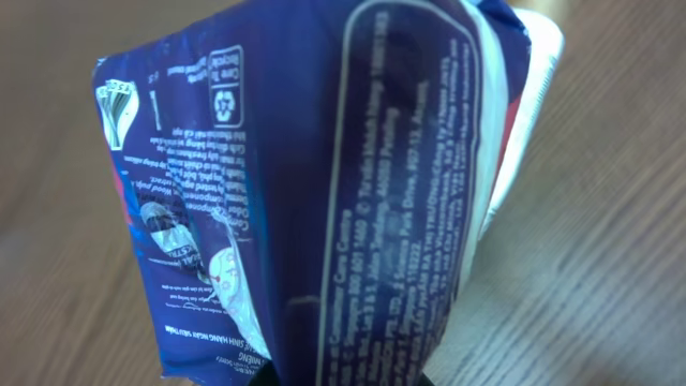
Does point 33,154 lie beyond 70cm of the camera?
nope
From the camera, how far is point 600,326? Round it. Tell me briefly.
Depth: 26cm.
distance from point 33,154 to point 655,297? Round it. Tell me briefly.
About 50cm, straight-line.
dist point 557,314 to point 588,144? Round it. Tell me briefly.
Around 13cm.
